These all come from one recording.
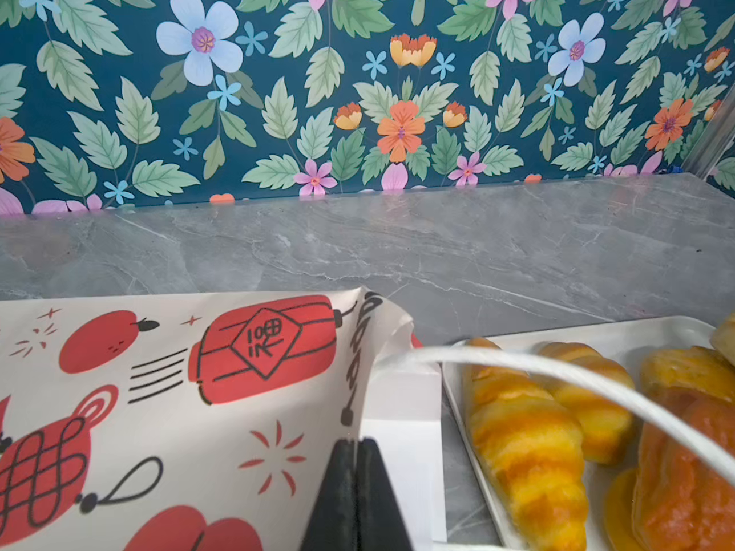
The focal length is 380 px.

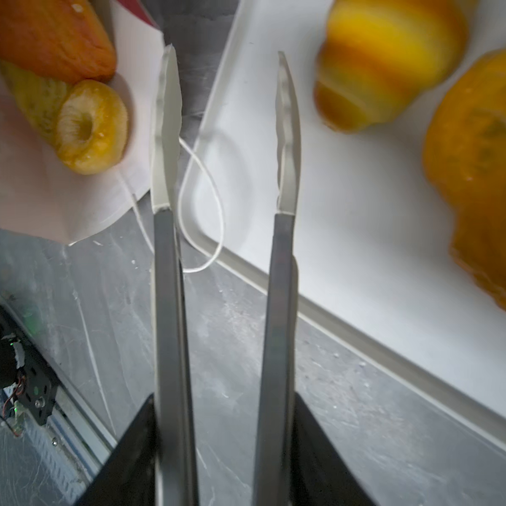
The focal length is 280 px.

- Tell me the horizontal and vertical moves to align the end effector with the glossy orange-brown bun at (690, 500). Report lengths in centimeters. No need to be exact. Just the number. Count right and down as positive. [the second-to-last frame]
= (18, 12)
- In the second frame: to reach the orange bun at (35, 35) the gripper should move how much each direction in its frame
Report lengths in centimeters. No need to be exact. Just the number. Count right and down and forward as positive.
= (-16, -13, 24)
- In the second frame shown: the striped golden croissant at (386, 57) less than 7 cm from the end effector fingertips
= No.
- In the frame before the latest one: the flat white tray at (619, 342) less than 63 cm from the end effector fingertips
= Yes.
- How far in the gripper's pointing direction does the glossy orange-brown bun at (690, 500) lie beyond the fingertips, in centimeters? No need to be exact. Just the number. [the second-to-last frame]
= 6
